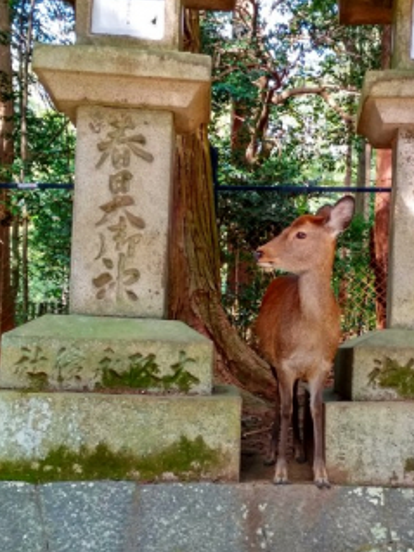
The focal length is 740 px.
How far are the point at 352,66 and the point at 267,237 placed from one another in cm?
385

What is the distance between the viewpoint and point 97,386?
2.73m

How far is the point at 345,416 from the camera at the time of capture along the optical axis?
104 inches

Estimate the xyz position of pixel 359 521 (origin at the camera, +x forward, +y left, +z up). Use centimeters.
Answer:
(252, -53, -86)

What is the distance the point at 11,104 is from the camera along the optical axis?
32.5 ft

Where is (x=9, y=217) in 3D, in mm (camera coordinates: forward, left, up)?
(9719, 2511, 744)

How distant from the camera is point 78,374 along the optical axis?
108 inches

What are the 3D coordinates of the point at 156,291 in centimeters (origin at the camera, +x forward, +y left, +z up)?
(292, 19, -6)

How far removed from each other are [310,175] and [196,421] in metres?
9.22

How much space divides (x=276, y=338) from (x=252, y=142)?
7267mm

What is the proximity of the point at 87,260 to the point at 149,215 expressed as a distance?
0.98 feet

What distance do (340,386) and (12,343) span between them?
1314 mm

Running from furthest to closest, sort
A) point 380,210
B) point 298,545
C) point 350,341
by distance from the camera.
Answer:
point 380,210, point 350,341, point 298,545

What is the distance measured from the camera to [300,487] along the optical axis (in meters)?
2.57

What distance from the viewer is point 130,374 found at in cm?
273

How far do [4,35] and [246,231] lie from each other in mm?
3536

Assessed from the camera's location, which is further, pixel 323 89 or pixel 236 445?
pixel 323 89

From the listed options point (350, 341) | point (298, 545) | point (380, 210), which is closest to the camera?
point (298, 545)

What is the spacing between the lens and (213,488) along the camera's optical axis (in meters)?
2.57

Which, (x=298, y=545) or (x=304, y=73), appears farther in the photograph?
(x=304, y=73)

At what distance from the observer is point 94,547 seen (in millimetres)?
2527

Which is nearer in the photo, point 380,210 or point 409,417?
point 409,417

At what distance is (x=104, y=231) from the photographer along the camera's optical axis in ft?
9.60
